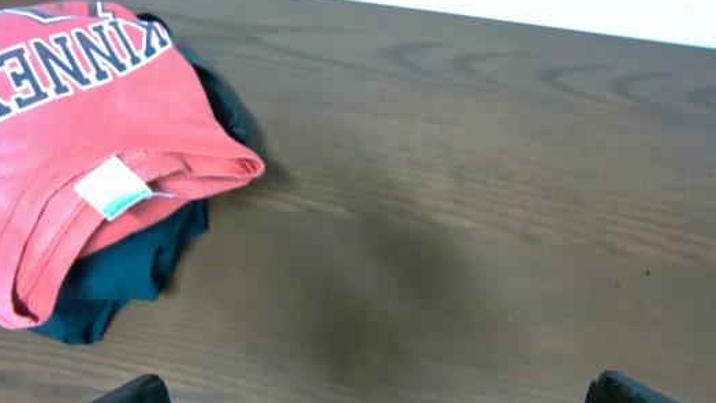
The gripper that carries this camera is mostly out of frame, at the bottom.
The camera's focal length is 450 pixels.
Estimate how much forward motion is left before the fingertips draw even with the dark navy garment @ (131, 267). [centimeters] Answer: 23.0 centimeters from the fingertips.
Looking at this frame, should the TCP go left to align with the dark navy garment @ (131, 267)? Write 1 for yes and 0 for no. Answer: 1
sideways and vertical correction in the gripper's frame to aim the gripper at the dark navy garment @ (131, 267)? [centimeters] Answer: It's 19.5 centimeters left and 9.9 centimeters down.
